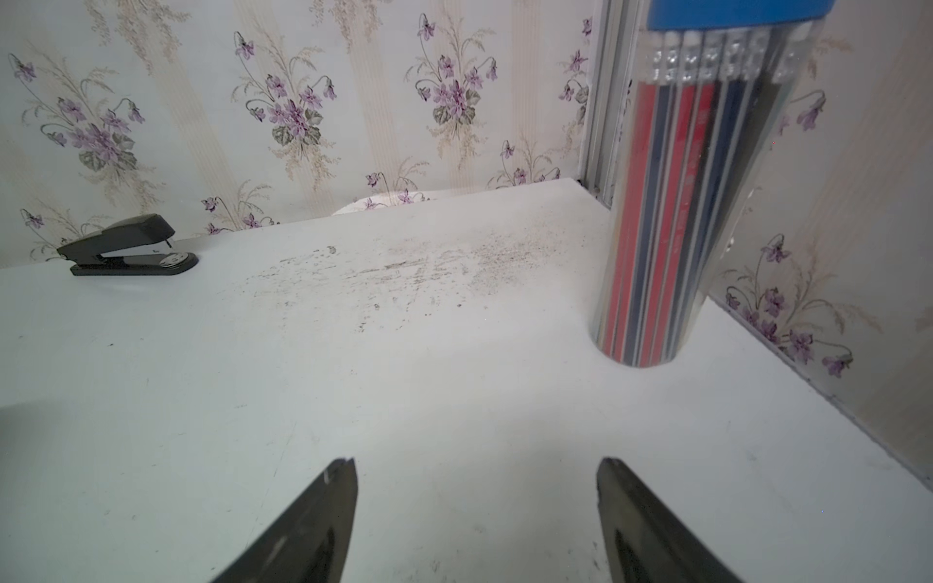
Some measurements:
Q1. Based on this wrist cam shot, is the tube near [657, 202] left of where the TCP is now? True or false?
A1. false

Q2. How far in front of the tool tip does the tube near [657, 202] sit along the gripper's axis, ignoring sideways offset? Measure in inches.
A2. Estimated 4.6 inches.

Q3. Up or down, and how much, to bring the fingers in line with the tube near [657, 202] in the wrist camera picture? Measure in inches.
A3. Moving 1.9 inches up aligns it.

